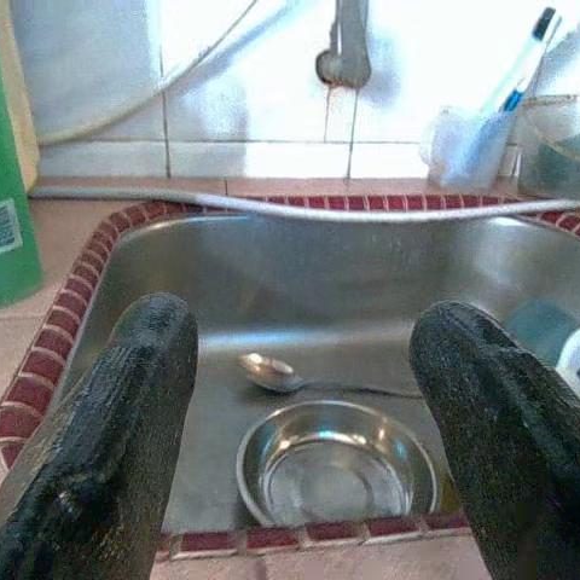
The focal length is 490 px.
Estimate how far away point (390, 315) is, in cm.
50.9
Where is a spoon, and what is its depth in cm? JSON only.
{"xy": [278, 376], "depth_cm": 46.5}
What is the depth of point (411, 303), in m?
0.505
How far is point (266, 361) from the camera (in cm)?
47.2
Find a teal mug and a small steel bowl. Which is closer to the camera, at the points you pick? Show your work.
Teal mug: pixel (556, 343), depth ≈ 32.0 cm
Small steel bowl: pixel (335, 465), depth ≈ 39.5 cm
Compare the depths: 32.0 < 39.5
Closer: teal mug
